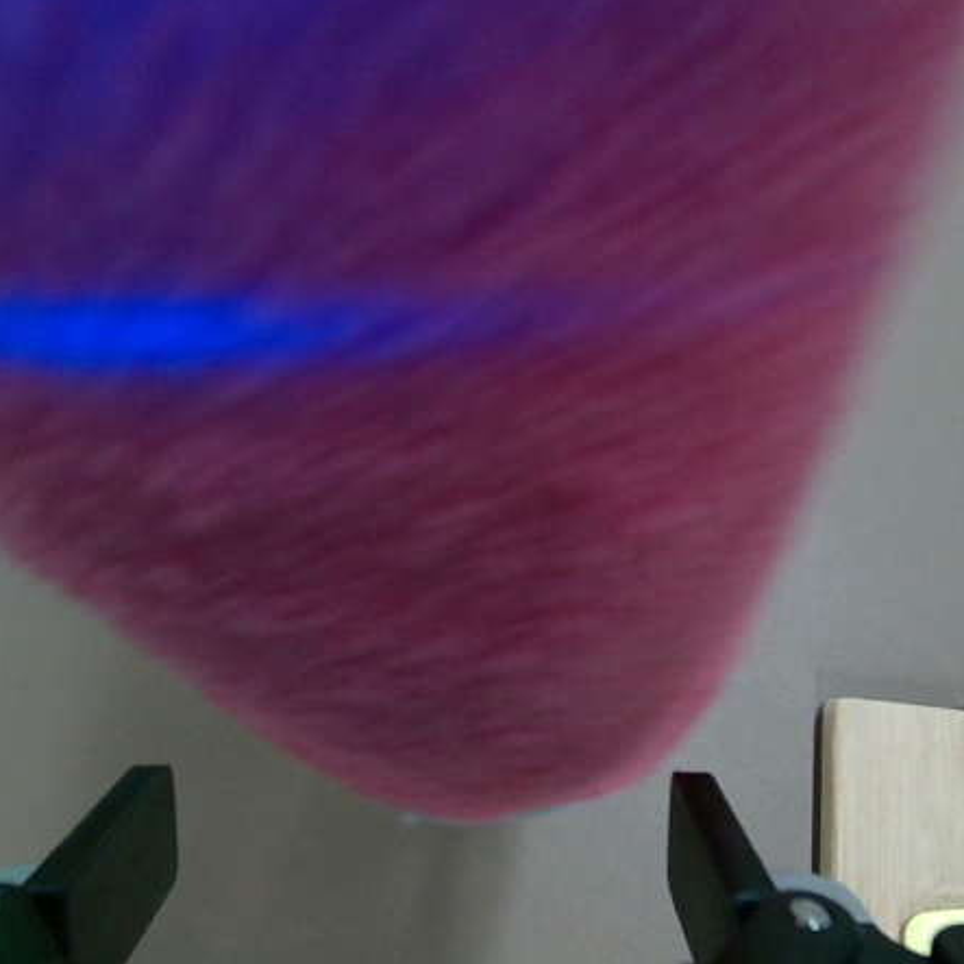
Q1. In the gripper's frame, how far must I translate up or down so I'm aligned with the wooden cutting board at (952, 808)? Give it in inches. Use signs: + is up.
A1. -3.5

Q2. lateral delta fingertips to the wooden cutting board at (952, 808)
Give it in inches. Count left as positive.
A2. -7.9

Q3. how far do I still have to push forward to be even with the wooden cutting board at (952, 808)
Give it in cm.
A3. 16.1

